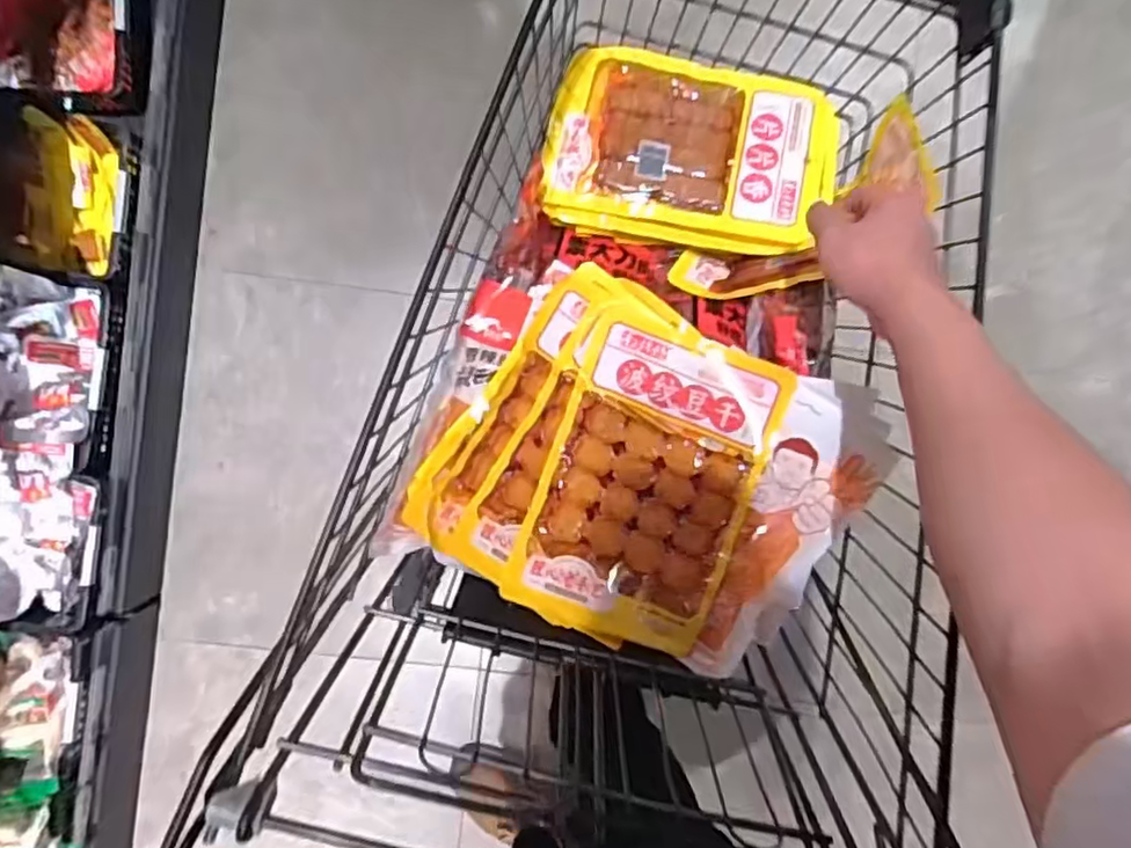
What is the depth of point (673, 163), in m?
0.66
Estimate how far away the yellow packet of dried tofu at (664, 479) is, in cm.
59.0
